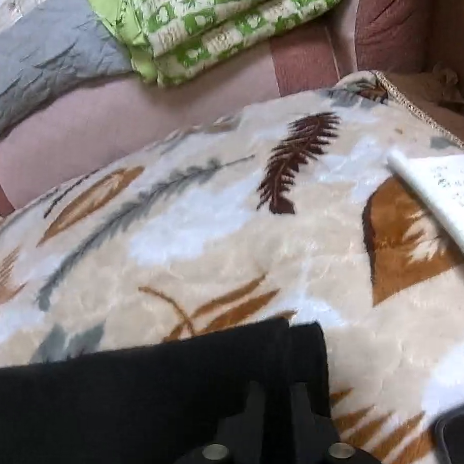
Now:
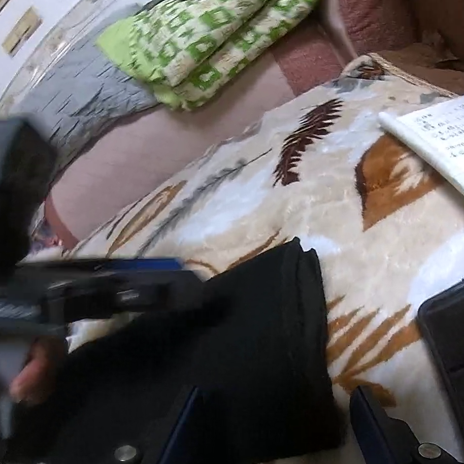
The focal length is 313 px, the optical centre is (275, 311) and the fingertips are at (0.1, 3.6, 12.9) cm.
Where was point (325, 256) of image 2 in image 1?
[329, 331]
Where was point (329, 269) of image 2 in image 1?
[333, 349]
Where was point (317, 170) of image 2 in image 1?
[315, 204]
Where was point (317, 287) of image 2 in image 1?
[322, 377]
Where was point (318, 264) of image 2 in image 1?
[323, 344]
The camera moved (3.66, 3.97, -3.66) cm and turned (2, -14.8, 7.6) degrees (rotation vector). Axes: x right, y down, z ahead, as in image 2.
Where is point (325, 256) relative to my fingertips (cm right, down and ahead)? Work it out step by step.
In image 1: (329, 331)
Lens distortion: small
Without the rotation = (329, 331) rotated by (-2, 14.8, -7.6) degrees = (421, 331)
Disparity in x = 421 - 325 = 96 px
Pixels from centre = 421 - 275 = 146 px
Depth = (focal length · move right - pixels from centre · move ahead) / disparity = (313 · 3.66 - 146 · (-3.66)) / 96 = (1145.58 - (-534.36)) / 96 = 1679.94 / 96 = 17.5 cm
Right of the camera = (x - centre x) · depth / focal length = (325 - 275) · 17.5 / 313 = 2.8 cm
Down from the camera = (y - centre y) · depth / focal length = (256 - 311) · 17.5 / 313 = -3.1 cm
Offset = (right, down, depth) - fingertips = (2.8, -3.1, 17.5) - (0.1, 3.6, 12.9) = (2.7, -6.7, 4.6) cm
Would closing now pinch that exact spot? no
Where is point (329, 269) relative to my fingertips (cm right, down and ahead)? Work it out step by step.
In image 1: (333, 349)
Lens distortion: small
Without the rotation = (333, 349) rotated by (-2, 14.8, -7.6) degrees = (429, 350)
Disparity in x = 429 - 329 = 100 px
Pixels from centre = 429 - 275 = 154 px
Depth = (focal length · move right - pixels from centre · move ahead) / disparity = (313 · 3.66 - 154 · (-3.66)) / 100 = (1145.58 - (-563.64)) / 100 = 1709.22 / 100 = 17.1 cm
Right of the camera = (x - centre x) · depth / focal length = (329 - 275) · 17.1 / 313 = 3.0 cm
Down from the camera = (y - centre y) · depth / focal length = (269 - 311) · 17.1 / 313 = -2.3 cm
Offset = (right, down, depth) - fingertips = (3.0, -2.3, 17.1) - (0.1, 3.6, 12.9) = (2.9, -5.9, 4.2) cm
Would closing now pinch that exact spot? no
